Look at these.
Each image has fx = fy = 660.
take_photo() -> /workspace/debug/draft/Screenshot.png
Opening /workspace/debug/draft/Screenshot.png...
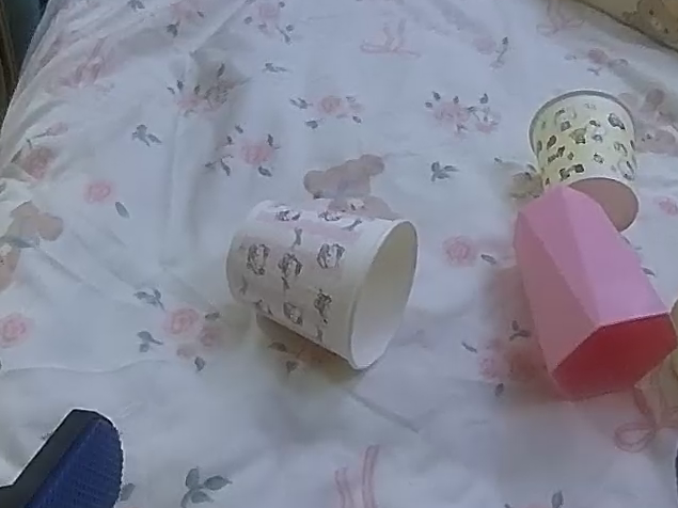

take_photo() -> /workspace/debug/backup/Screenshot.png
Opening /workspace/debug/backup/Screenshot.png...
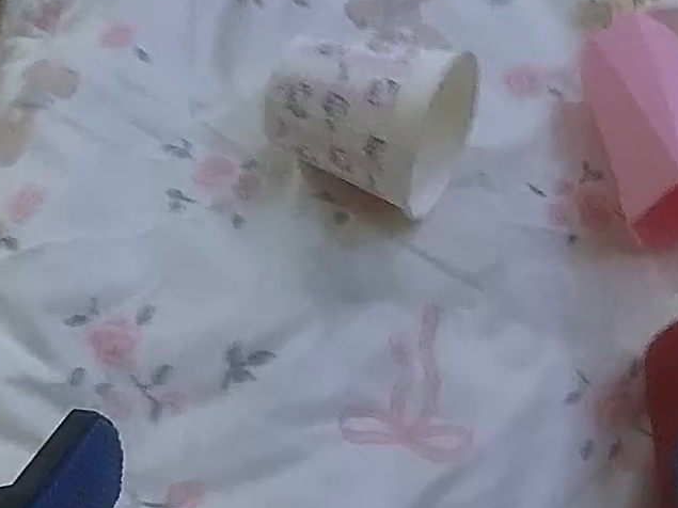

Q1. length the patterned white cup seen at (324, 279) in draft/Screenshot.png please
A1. 0.091 m.

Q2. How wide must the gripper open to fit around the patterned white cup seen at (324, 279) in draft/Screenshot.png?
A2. 0.057 m.

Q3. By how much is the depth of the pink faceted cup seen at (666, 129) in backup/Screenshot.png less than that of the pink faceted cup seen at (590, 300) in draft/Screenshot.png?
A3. 0.038 m.

